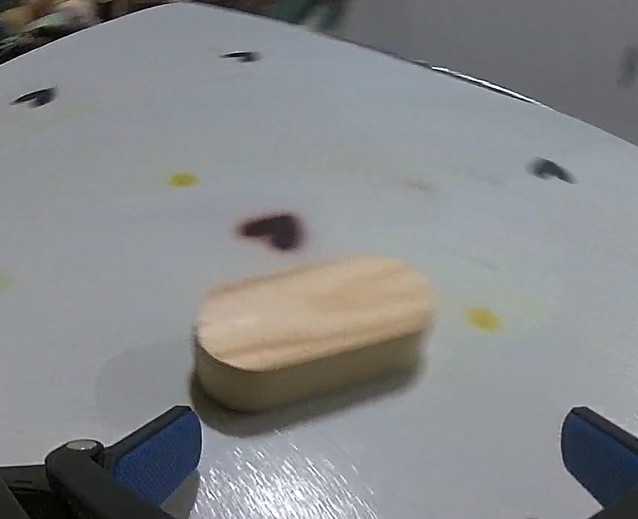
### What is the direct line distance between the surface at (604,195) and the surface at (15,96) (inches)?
A straight line from the surface at (604,195) to the surface at (15,96) would be 16.7 inches long.

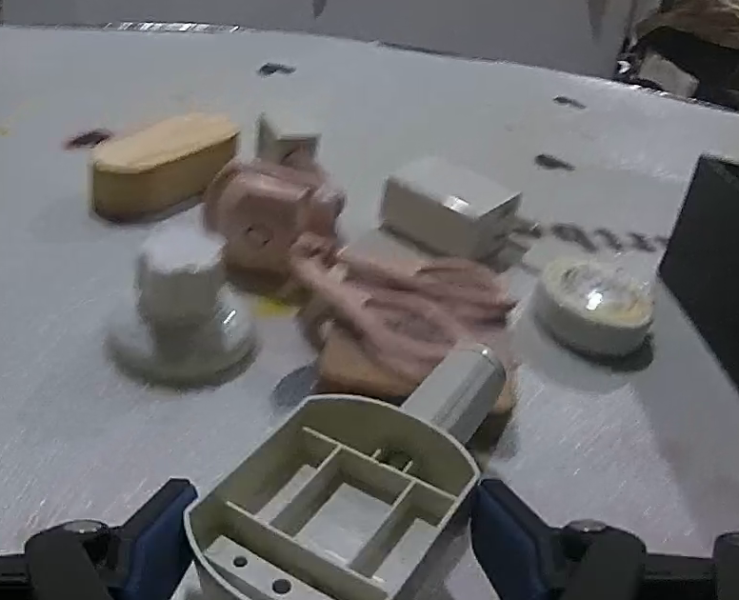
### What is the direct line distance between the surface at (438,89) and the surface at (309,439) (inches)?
A straight line from the surface at (438,89) to the surface at (309,439) would be 17.9 inches long.

